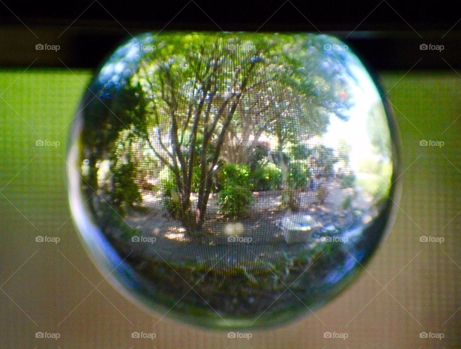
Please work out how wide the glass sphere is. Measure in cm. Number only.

6

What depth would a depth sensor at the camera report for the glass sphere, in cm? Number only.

7

